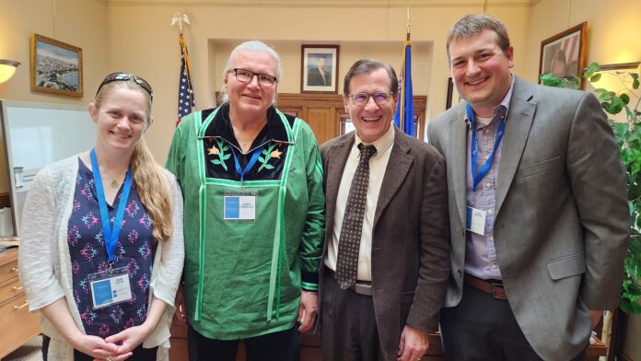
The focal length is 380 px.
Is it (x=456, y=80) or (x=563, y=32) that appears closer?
(x=456, y=80)

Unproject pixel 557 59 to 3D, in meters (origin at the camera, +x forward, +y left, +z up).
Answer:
(4.21, -2.60, 1.33)

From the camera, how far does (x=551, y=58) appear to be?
14.4ft

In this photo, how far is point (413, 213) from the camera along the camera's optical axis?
134 cm

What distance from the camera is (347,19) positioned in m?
5.25

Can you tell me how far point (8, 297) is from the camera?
289cm

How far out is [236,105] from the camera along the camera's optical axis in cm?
142

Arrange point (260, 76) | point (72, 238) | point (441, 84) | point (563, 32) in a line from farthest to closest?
point (441, 84), point (563, 32), point (260, 76), point (72, 238)

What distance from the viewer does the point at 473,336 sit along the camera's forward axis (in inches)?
53.2

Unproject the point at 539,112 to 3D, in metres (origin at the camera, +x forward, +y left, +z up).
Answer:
(1.24, -0.70, 0.22)

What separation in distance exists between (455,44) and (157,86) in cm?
513

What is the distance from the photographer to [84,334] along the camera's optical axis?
1.19 meters

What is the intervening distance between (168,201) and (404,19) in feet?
15.7

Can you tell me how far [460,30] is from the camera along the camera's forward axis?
1.29 meters

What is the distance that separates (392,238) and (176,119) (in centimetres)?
496

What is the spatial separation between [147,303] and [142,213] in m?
0.31

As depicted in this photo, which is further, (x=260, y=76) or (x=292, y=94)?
(x=292, y=94)

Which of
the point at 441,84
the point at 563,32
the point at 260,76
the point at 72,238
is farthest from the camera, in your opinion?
the point at 441,84

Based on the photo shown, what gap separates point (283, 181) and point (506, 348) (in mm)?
960

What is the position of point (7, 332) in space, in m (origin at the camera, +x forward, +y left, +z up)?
(2.86, 2.33, -1.14)

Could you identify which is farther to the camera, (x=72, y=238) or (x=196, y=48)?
(x=196, y=48)

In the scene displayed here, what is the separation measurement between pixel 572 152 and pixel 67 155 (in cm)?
463

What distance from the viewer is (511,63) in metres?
1.33
